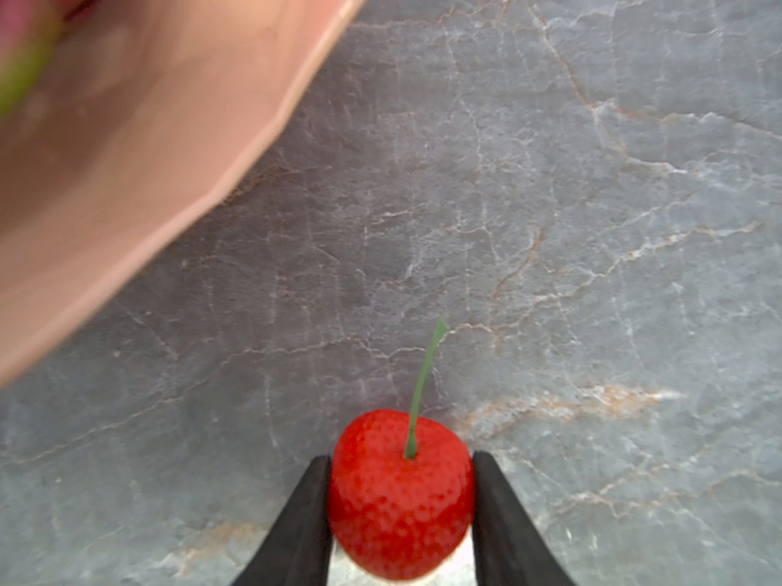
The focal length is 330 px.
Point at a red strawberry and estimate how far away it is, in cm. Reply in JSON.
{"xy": [402, 493], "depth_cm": 8.2}
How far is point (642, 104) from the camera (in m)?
0.128
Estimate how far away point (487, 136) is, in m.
0.123
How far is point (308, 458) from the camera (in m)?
0.110
